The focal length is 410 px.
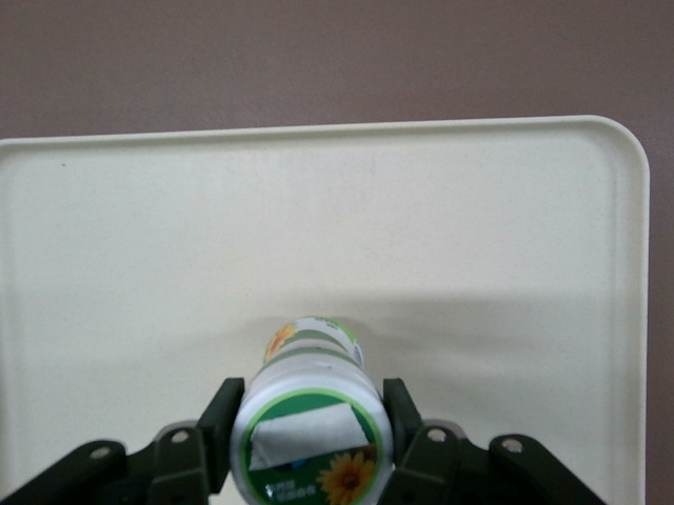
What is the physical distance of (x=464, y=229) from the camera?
0.235 meters

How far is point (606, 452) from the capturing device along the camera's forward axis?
240 millimetres

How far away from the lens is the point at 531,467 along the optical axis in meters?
0.091

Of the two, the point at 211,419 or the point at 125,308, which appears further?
the point at 125,308

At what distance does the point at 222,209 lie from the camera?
23.9cm

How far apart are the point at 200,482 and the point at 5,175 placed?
0.250m

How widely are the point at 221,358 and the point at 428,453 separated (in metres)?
0.175

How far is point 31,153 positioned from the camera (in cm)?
23.9

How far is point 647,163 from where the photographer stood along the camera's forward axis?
22.1 cm

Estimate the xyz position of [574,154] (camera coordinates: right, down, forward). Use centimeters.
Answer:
(13.3, -5.7, 23.0)

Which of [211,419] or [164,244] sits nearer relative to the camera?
[211,419]

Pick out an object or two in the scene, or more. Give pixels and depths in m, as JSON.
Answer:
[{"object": "green gum", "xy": [311, 421], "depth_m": 0.124}, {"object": "cream tray", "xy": [474, 231], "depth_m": 0.235}]

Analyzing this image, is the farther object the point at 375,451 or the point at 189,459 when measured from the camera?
the point at 375,451

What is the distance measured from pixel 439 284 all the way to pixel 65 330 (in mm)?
228

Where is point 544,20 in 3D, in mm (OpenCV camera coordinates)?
(115, -133, 228)

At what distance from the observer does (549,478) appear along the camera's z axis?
87 millimetres

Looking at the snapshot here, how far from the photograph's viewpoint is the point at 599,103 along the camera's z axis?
0.231 metres

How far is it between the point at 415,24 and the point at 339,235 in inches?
5.05
